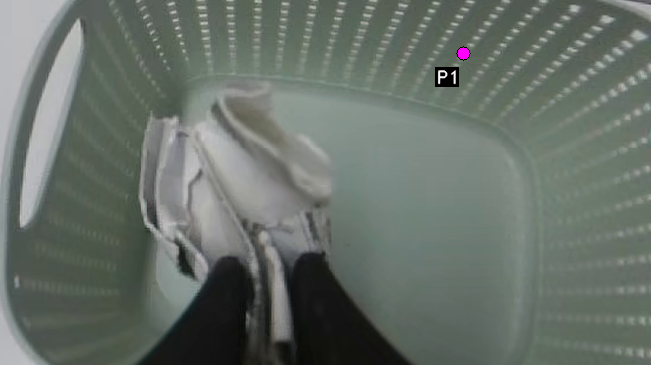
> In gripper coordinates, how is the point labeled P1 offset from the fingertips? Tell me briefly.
About 76 millimeters to the right, 27 millimeters up and 120 millimeters forward.
